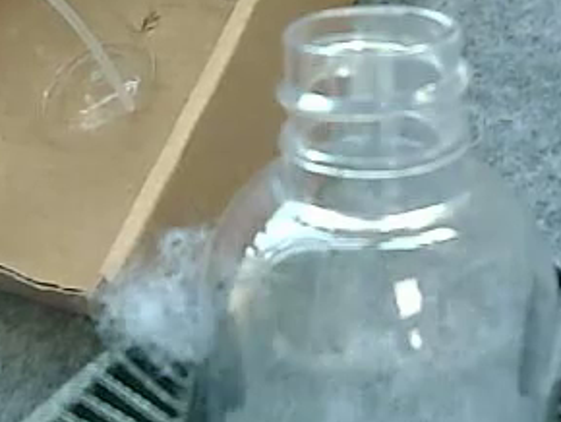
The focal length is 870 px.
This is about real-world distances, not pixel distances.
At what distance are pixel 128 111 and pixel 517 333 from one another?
168 millimetres

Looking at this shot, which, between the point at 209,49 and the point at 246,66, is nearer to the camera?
the point at 246,66

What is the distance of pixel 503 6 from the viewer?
214 mm

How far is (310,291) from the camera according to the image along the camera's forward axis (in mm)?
105

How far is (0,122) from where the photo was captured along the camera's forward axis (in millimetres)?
274

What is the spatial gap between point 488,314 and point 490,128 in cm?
10.3

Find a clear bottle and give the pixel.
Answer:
(378, 262)

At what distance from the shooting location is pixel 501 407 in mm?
103

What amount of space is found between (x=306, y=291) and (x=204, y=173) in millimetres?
88

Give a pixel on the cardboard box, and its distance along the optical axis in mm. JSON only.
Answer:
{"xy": [267, 59], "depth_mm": 203}

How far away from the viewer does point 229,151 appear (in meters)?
0.20

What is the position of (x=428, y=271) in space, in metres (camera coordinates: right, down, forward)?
(0.017, 0.007, 0.103)

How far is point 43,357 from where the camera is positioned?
224 millimetres

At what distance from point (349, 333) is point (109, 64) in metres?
0.16

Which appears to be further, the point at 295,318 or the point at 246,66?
the point at 246,66

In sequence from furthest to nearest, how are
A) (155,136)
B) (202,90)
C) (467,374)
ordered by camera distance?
(155,136) → (202,90) → (467,374)

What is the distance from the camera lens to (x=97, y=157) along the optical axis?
0.25 meters

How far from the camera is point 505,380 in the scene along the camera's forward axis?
0.10 metres

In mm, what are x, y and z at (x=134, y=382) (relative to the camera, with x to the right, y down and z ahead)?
(-18, 21, 111)
